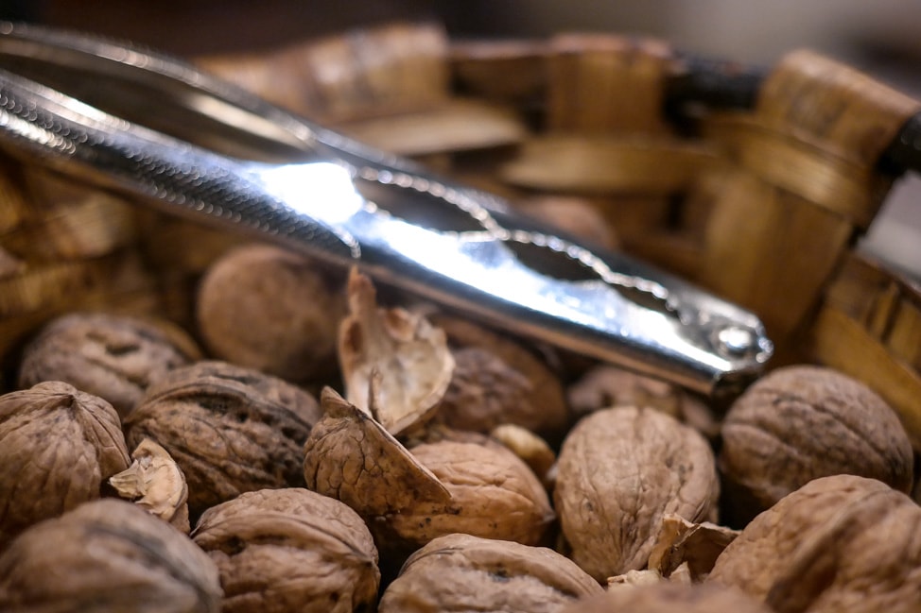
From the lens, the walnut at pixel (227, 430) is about 254 millimeters away.
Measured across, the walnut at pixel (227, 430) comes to 31 millimeters.
